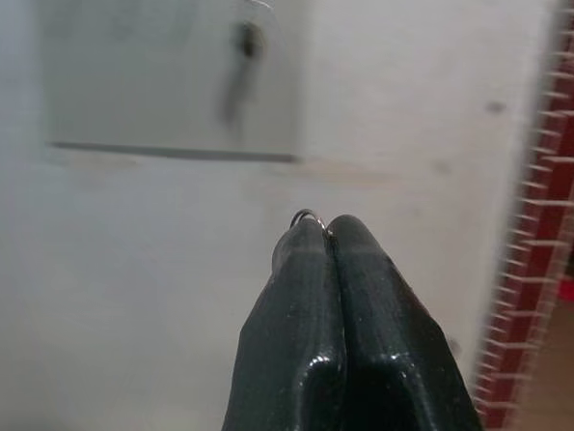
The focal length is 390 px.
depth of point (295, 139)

18.1 inches.

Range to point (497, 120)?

18.1 inches.

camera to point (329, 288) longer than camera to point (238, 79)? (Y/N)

N.

